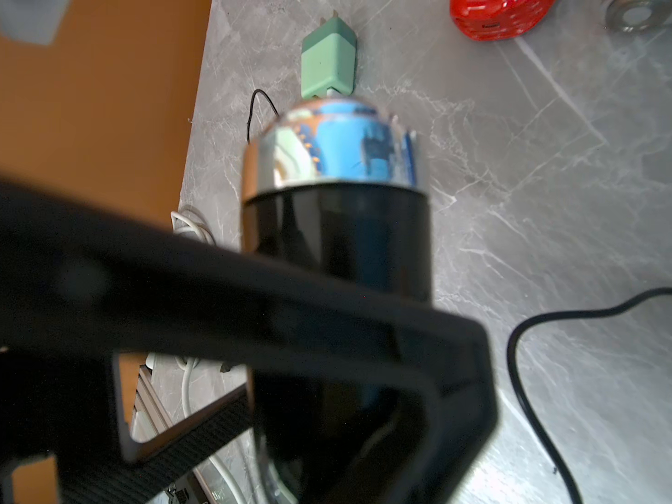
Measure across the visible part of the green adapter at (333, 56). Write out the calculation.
Real size ≈ 4.5 cm
Endpoints: (301, 56), (356, 57)
Size in the image = √((356 - 301)² + (57 - 56)²) = 55 px
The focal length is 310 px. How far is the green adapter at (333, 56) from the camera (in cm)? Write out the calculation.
Depth = focal length · real size / size in the image = 310 · 4.5 / 55 = 25.4 cm
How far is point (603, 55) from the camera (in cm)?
14.3
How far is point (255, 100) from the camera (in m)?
0.35
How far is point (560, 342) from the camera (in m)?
0.15
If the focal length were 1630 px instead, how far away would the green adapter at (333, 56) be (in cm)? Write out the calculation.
Depth = focal length · real size / size in the image = 1630 · 4.5 / 55 = 133.4 cm
